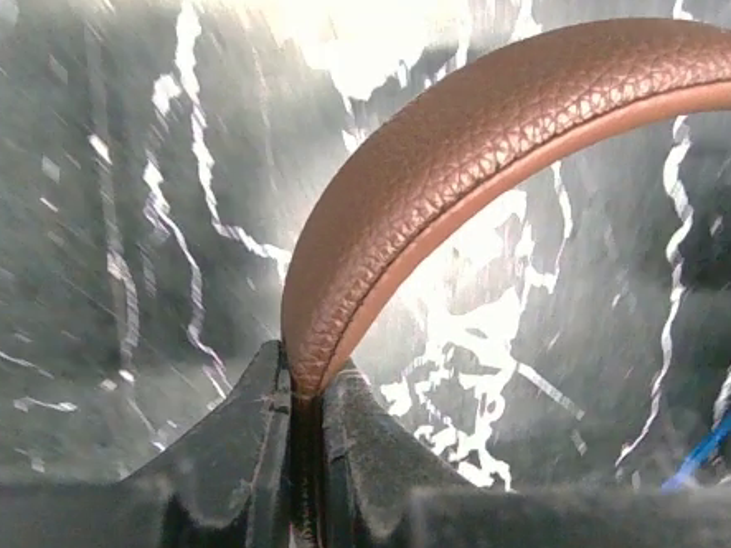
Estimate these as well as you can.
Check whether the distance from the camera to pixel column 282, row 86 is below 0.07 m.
Nope

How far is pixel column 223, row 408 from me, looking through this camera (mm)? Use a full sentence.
The distance from the camera to pixel column 223, row 408 is 105 mm.

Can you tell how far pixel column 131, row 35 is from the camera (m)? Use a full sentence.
From where the picture was taken, pixel column 131, row 35 is about 0.161 m away.

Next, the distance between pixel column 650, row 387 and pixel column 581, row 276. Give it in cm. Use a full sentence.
Pixel column 650, row 387 and pixel column 581, row 276 sit about 4.8 cm from each other.

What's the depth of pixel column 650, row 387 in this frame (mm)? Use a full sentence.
Measured from the camera, pixel column 650, row 387 is 229 mm away.

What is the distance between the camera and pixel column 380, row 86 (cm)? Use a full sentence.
Relative to the camera, pixel column 380, row 86 sits at a depth of 18.0 cm.

